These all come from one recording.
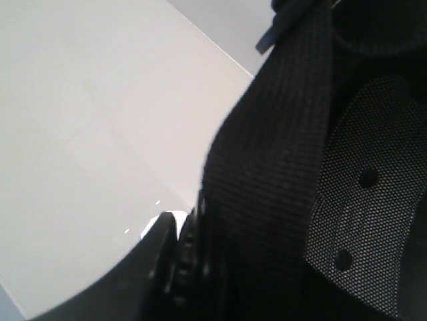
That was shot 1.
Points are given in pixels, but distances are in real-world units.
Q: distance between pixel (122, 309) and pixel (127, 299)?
0.004 m

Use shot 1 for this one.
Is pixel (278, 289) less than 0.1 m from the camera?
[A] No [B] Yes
[B] Yes

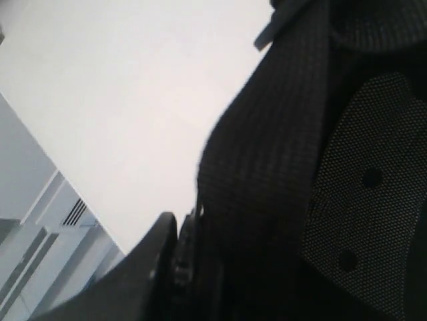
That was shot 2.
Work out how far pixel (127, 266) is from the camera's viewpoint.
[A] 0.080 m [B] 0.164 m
[A] 0.080 m

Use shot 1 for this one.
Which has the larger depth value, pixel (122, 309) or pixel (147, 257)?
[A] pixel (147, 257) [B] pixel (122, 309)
[A] pixel (147, 257)

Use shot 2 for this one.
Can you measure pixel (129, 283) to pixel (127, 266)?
0.008 m

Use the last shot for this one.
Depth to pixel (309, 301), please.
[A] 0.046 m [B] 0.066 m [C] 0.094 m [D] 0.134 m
[B] 0.066 m

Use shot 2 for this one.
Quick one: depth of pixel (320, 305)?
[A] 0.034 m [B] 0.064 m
[B] 0.064 m

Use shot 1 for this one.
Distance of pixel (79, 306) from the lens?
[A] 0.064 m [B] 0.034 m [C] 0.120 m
[A] 0.064 m

